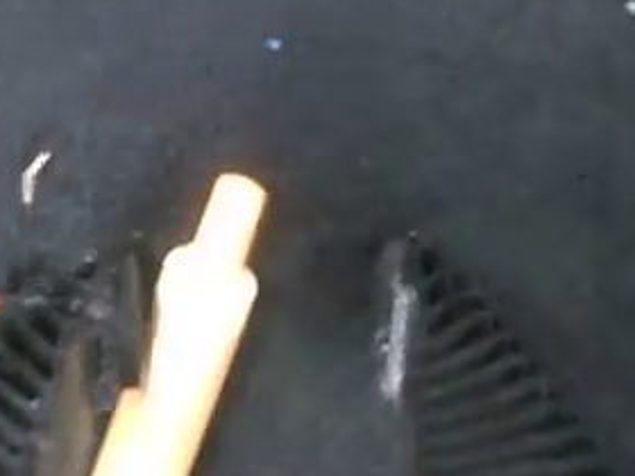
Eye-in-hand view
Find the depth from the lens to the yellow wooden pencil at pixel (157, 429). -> 0.127 meters
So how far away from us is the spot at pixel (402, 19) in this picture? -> 0.113 meters
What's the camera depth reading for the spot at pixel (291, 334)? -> 0.126 meters
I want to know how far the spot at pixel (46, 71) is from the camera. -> 0.111 meters
